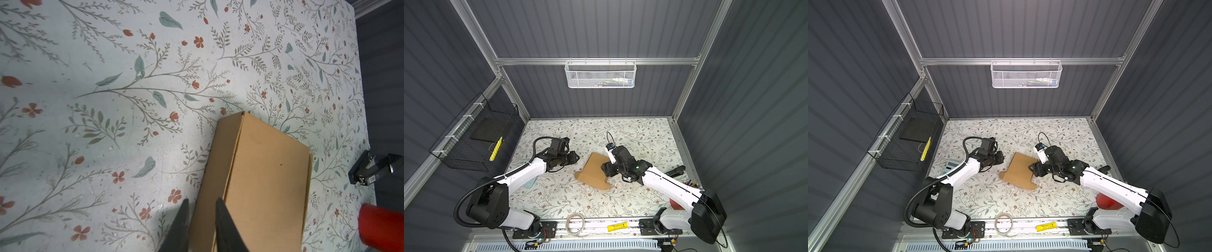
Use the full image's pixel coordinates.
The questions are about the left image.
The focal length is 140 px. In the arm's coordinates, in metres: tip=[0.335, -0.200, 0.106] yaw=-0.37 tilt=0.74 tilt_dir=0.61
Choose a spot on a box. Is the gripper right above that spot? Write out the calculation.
Box: pixel (267, 180)
Where the gripper would land: (168, 178)
Error right in the image ≈ 0.100 m
Error up in the image ≈ -0.002 m
Image right, in the arm's axes = (cos(yaw), sin(yaw)) = (cos(-0.37), sin(-0.37)) = (0.932, -0.362)
Image up, in the arm's axes = (-sin(yaw), cos(yaw)) = (0.362, 0.932)
Move = error right × image right + error up × image up = 0.100 × (0.932, -0.362) + (-0.002) × (0.362, 0.932) = (0.092, -0.038) m
Goal = tip + move = (0.335, -0.200) + (0.092, -0.038) = (0.427, -0.238) m
Distance to move = √(0.092² + (-0.038)²) = 0.100 m
Lined up (within 0.02 m)? 0.100 ≥ 0.02, so no
